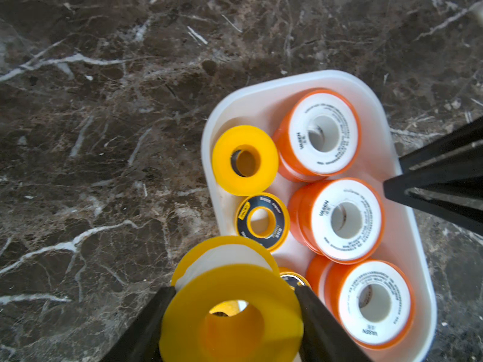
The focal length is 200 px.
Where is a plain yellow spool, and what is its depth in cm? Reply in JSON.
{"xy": [244, 155], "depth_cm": 18.7}
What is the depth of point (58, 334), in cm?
18.7
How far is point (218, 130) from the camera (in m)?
0.171
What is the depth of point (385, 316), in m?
0.183
